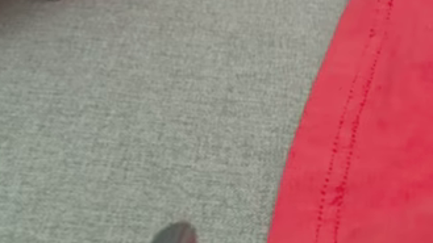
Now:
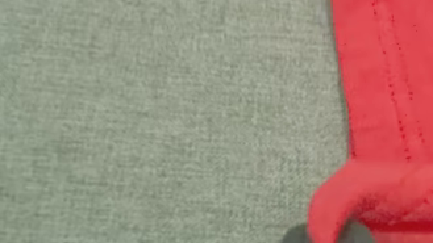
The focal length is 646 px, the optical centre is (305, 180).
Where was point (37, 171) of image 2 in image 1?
out of view
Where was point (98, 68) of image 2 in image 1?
out of view
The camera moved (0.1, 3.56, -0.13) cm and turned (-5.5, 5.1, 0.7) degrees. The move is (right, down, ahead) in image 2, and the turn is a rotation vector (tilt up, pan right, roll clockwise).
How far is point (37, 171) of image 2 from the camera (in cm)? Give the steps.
In image 1: out of view, so can't triangulate
Depth ≈ 14.2 cm
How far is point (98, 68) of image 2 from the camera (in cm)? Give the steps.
In image 1: out of view, so can't triangulate
Depth ≈ 15.9 cm
